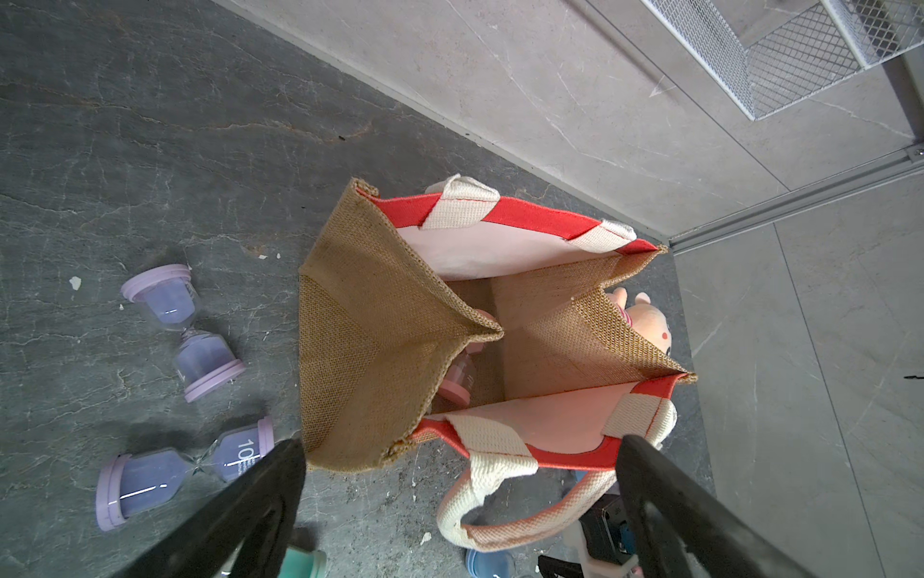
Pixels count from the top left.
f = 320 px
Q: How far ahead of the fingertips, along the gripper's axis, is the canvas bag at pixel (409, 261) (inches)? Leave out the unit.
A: 3.7
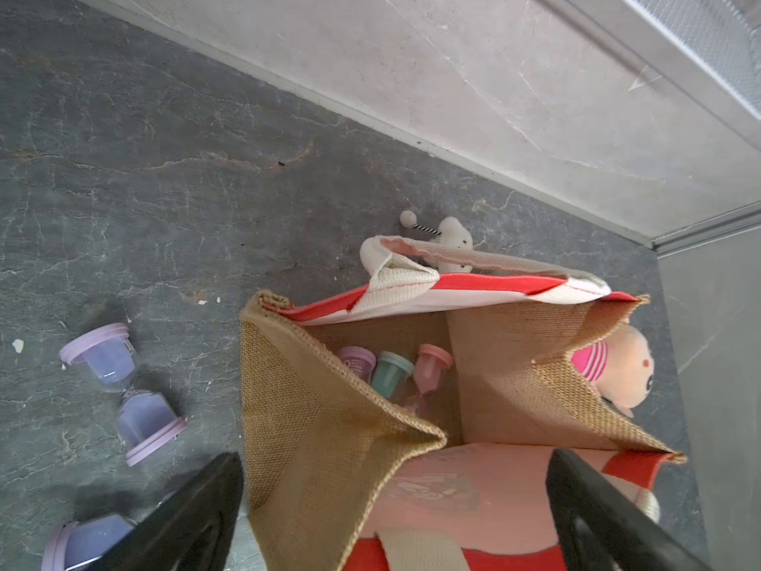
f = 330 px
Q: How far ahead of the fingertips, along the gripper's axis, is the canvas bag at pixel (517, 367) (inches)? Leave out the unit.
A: 5.4
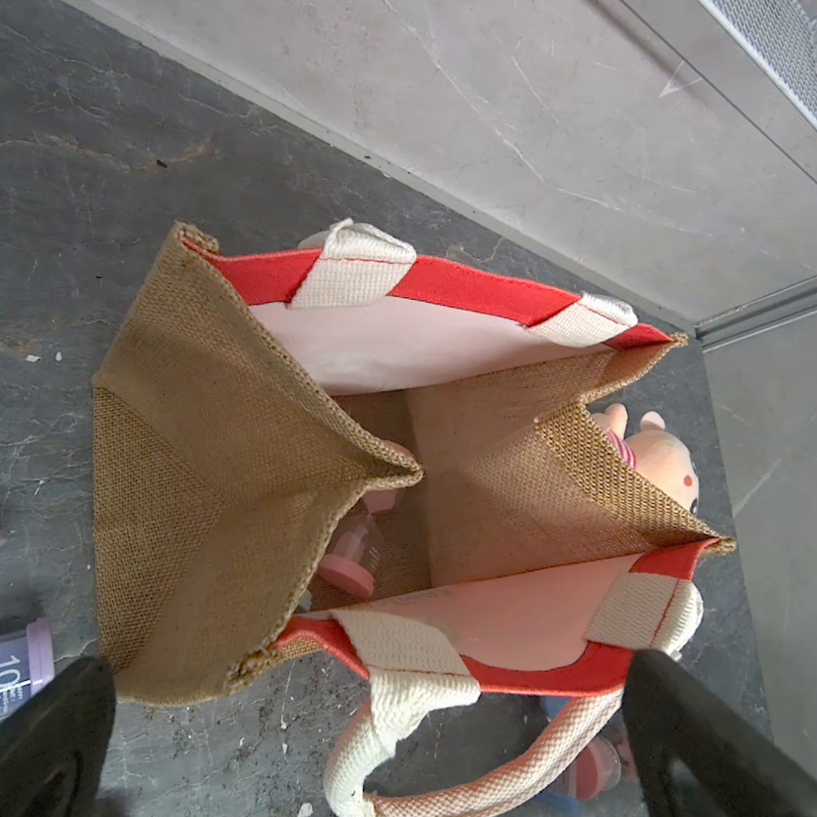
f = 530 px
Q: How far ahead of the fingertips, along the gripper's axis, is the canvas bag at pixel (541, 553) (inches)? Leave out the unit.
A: 6.9
